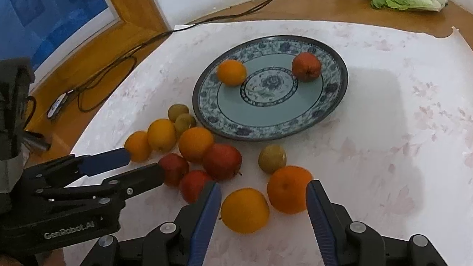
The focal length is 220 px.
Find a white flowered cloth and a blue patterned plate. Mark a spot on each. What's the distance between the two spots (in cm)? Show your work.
White flowered cloth: at (407, 139), depth ≈ 17.3 cm
Blue patterned plate: at (225, 118), depth ≈ 22.9 cm
Gap across the image ≈ 17.5 cm
Depth gap = 22.9 - 17.3 = 5.6 cm
Distance = √(gap across the image² + depth gap²) = √(17.5² + 5.6²) = 18.4 cm
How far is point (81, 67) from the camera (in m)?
0.45
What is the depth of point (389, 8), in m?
0.34
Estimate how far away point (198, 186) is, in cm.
16.4
